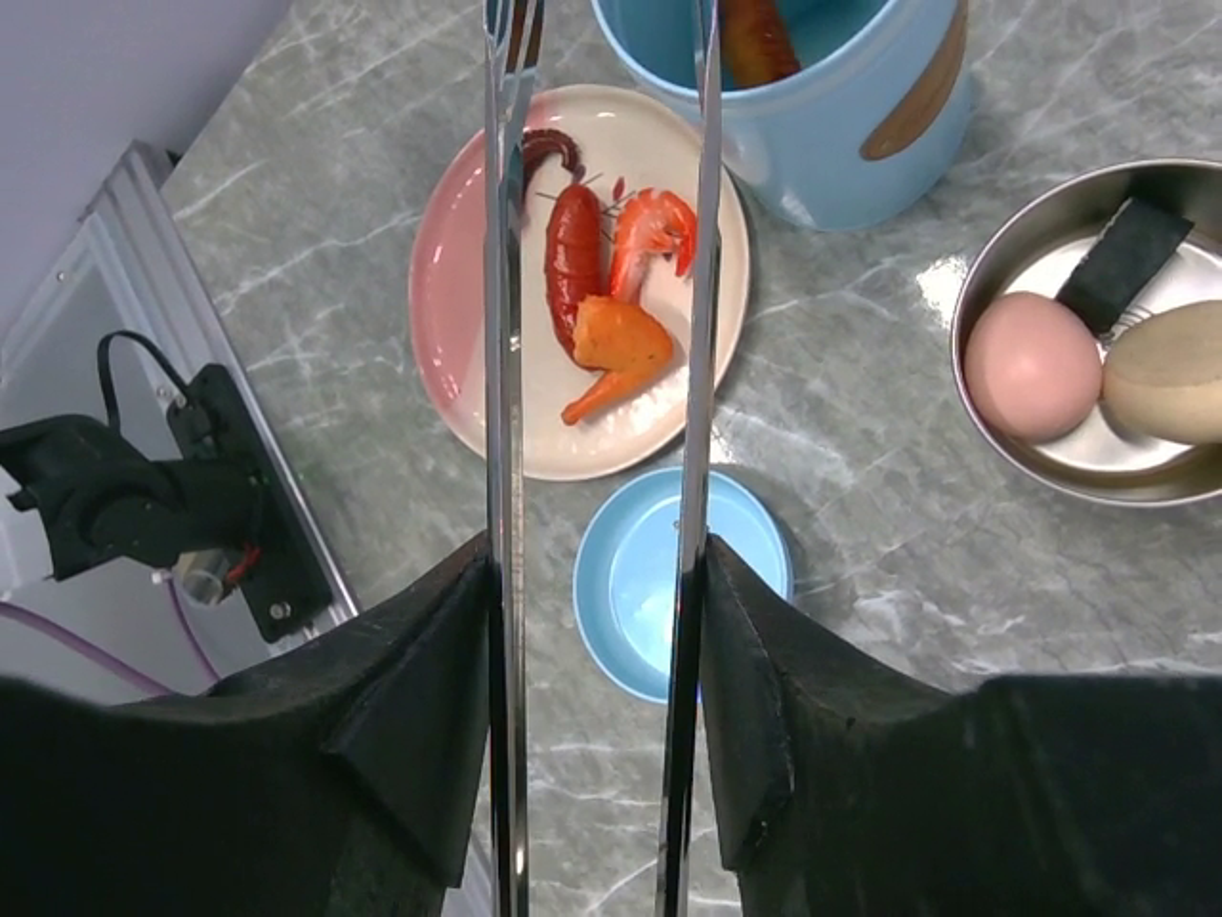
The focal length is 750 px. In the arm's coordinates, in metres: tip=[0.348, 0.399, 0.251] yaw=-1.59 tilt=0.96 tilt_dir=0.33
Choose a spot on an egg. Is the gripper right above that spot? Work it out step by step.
Egg: at (1033, 363)
Spot straight below the gripper: (833, 493)
Offset right in the image ~ 0.083 m
Offset up in the image ~ 0.052 m
Image right, in the arm's axes = (cos(yaw), sin(yaw)) = (cos(-1.59), sin(-1.59)) = (-0.019, -1.000)
Image up, in the arm's axes = (-sin(yaw), cos(yaw)) = (1.000, -0.019)
Move = offset right * image right + offset up * image up = 0.083 * (-0.019, -1.000) + 0.052 * (1.000, -0.019) = (0.050, -0.084) m
New position = tip + move = (0.348, 0.399) + (0.050, -0.084) = (0.398, 0.315) m
Length of the move = sqrt(0.050**2 + (-0.084)**2) = 0.098 m
Lined up (within 0.02 m)? 0.098 >= 0.02, so no
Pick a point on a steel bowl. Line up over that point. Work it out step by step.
Steel bowl: at (1100, 463)
Spot straight below the gripper: (833, 493)
Offset right in the image ~ 0.109 m
Offset up in the image ~ 0.015 m
Image right, in the arm's axes = (cos(yaw), sin(yaw)) = (cos(-1.59), sin(-1.59)) = (-0.019, -1.000)
Image up, in the arm's axes = (-sin(yaw), cos(yaw)) = (1.000, -0.019)
Move = offset right * image right + offset up * image up = 0.109 * (-0.019, -1.000) + 0.015 * (1.000, -0.019) = (0.013, -0.109) m
New position = tip + move = (0.348, 0.399) + (0.013, -0.109) = (0.361, 0.290) m
Length of the move = sqrt(0.013**2 + (-0.109)**2) = 0.110 m
Lined up before the move (within 0.02 m)? 0.110 >= 0.02, so no
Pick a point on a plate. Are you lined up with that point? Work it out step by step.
Plate: at (625, 132)
Spot straight below the gripper: (833, 493)
Offset right in the image ~ -0.103 m
Offset up in the image ~ 0.186 m
Image right, in the arm's axes = (cos(yaw), sin(yaw)) = (cos(-1.59), sin(-1.59)) = (-0.019, -1.000)
Image up, in the arm's axes = (-sin(yaw), cos(yaw)) = (1.000, -0.019)
Move = offset right * image right + offset up * image up = -0.103 * (-0.019, -1.000) + 0.186 * (1.000, -0.019) = (0.188, 0.099) m
New position = tip + move = (0.348, 0.399) + (0.188, 0.099) = (0.536, 0.498) m
Length of the move = sqrt(0.188**2 + 0.099**2) = 0.212 m
Lined up (within 0.02 m)? 0.212 >= 0.02, so no
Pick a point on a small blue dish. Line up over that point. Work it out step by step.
Small blue dish: at (625, 564)
Spot straight below the gripper: (833, 493)
Offset right in the image ~ -0.105 m
Offset up in the image ~ -0.039 m
Image right, in the arm's axes = (cos(yaw), sin(yaw)) = (cos(-1.59), sin(-1.59)) = (-0.019, -1.000)
Image up, in the arm's axes = (-sin(yaw), cos(yaw)) = (1.000, -0.019)
Move = offset right * image right + offset up * image up = -0.105 * (-0.019, -1.000) + (-0.039) * (1.000, -0.019) = (-0.037, 0.106) m
New position = tip + move = (0.348, 0.399) + (-0.037, 0.106) = (0.311, 0.505) m
Length of the move = sqrt((-0.037)**2 + 0.106**2) = 0.112 m
Lined up before the move (within 0.02 m)? 0.112 >= 0.02, so no
